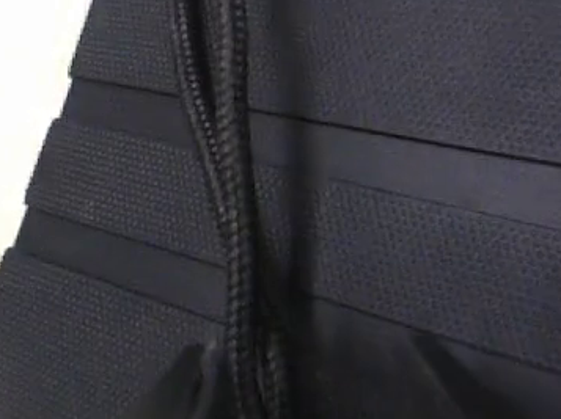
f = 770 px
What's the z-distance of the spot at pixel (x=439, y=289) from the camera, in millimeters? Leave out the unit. 148
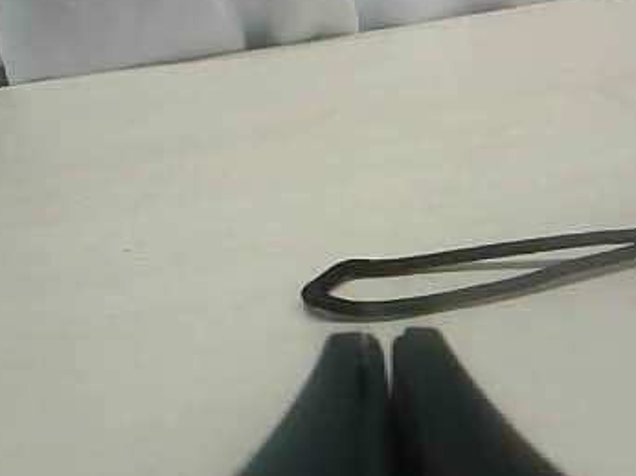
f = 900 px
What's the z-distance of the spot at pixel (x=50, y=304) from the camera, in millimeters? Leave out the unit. 454
